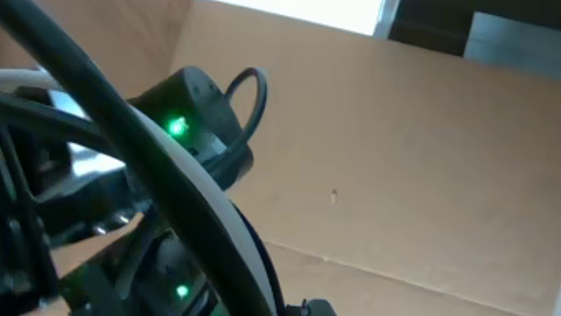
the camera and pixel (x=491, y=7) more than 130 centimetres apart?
no
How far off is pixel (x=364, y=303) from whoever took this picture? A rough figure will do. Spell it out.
ninety-four centimetres
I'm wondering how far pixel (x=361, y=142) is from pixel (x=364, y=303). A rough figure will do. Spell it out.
twenty-eight centimetres
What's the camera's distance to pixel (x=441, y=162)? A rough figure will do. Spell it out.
ninety-five centimetres
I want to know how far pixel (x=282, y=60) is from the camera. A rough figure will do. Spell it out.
ninety-nine centimetres
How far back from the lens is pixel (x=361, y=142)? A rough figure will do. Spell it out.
ninety-six centimetres
